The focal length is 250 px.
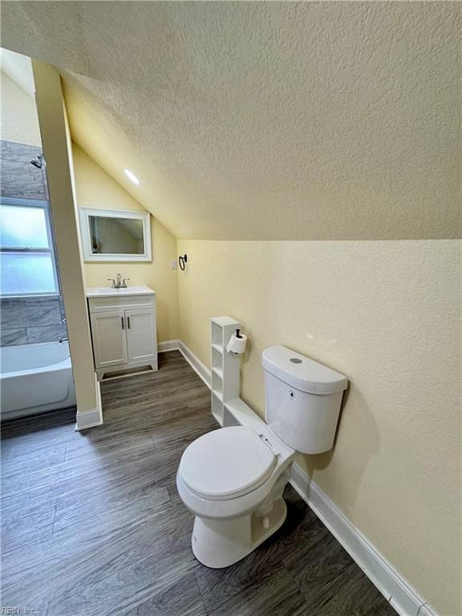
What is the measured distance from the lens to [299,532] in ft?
4.08

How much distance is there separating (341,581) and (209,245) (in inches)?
85.6

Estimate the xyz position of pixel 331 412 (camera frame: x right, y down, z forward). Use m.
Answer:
(0.45, 0.47, 1.10)

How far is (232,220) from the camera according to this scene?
1.55 metres

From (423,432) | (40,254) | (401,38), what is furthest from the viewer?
(40,254)

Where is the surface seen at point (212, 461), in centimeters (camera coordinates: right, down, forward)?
(-8, 69, 110)

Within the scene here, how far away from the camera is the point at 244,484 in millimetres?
1009

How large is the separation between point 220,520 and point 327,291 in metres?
1.06

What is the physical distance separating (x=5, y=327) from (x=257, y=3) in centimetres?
308

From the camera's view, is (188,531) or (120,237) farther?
(120,237)

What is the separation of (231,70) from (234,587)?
6.22ft

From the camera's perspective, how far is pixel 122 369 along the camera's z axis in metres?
2.63

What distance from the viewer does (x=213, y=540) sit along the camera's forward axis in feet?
3.61

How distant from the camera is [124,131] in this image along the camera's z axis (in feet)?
4.83

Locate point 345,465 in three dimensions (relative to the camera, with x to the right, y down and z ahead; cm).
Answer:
(54, 74, 116)

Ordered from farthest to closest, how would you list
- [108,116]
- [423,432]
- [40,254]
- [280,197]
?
[40,254] > [108,116] > [280,197] > [423,432]

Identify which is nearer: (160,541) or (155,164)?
(160,541)

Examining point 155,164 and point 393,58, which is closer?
point 393,58

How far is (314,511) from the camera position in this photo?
4.40 ft

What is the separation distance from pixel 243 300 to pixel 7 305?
237 centimetres

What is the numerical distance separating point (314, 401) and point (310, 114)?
103 centimetres

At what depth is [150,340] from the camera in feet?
8.86

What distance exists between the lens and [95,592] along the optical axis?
100cm
